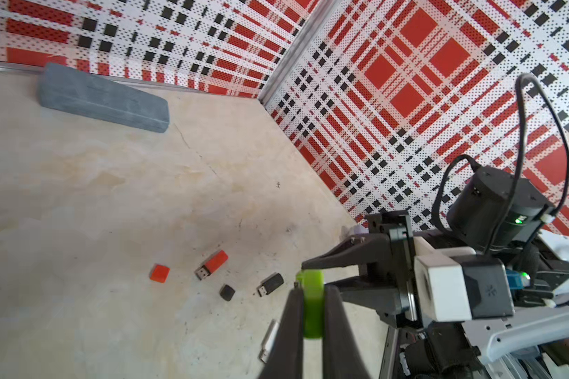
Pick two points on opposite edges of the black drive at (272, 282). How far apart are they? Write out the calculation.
Physical span ≈ 4.9 cm
Opposite edges: (257, 293), (282, 276)
Apparent span = sqrt((282 - 257)^2 + (293 - 276)^2) = 30 px
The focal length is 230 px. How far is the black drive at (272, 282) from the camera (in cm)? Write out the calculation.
Distance from the camera = focal length * physical span / apparent span = 230 * 4.9 / 30 = 37.6 cm
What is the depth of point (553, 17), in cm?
53.2
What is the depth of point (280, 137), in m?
0.754
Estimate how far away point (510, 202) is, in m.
0.202
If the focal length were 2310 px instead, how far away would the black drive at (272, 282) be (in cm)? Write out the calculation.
Distance from the camera = focal length * physical span / apparent span = 2310 * 4.9 / 30 = 377.3 cm
